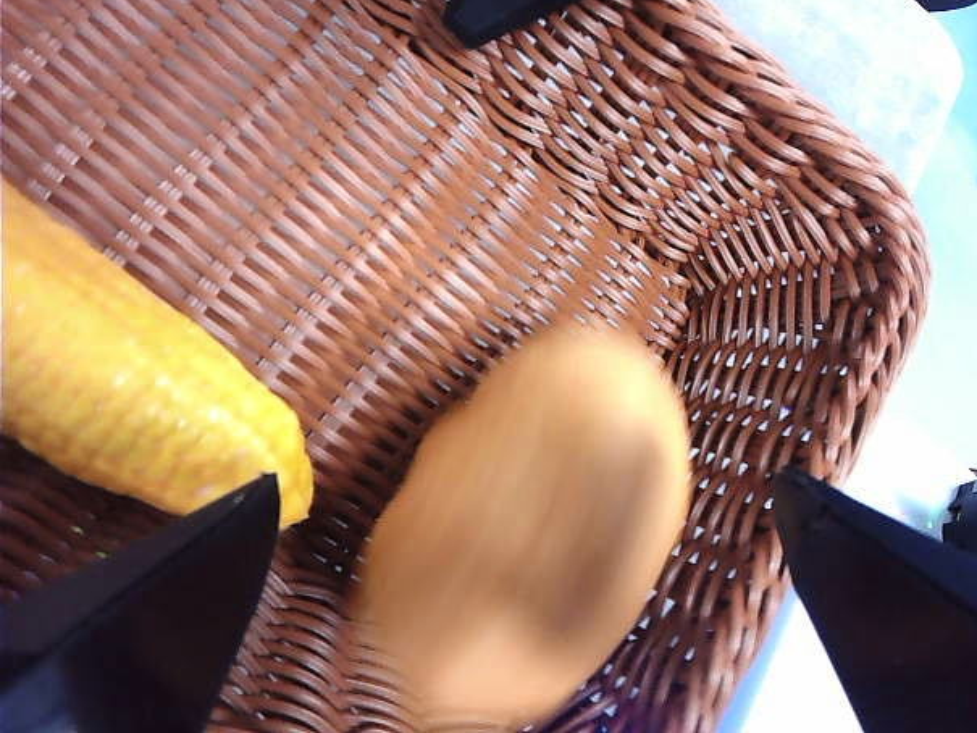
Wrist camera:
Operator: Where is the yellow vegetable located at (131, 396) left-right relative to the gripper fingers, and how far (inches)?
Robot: 4.0 inches left.
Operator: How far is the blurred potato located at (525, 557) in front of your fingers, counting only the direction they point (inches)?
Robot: 2.4 inches.
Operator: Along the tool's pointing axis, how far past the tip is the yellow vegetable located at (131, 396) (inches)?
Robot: 2.3 inches.
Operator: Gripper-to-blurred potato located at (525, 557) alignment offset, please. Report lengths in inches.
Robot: 0.0 inches left, then 2.3 inches down.
